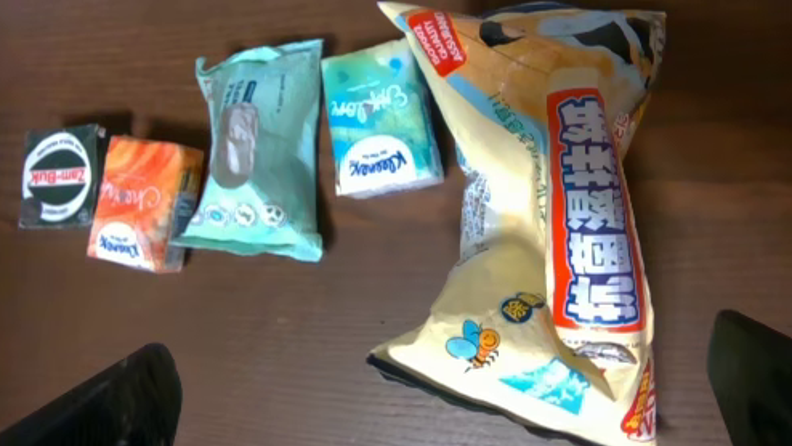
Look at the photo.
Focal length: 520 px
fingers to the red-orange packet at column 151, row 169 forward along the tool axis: 0.196 m
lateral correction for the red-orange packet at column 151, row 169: left
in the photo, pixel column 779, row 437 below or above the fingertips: below
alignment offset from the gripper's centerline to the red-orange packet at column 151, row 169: left by 0.157 m, down by 0.043 m
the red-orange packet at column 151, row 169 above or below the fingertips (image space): above
